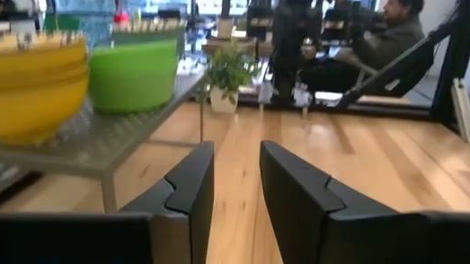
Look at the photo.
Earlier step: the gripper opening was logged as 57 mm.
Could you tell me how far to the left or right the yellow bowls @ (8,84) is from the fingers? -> 151 mm left
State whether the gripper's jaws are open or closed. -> Open
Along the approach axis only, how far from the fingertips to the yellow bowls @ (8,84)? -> 94 mm
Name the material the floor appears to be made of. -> Wood
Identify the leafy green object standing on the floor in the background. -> It is a potted plant.
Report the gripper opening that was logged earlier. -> The gripper opening was logged as 57 mm.
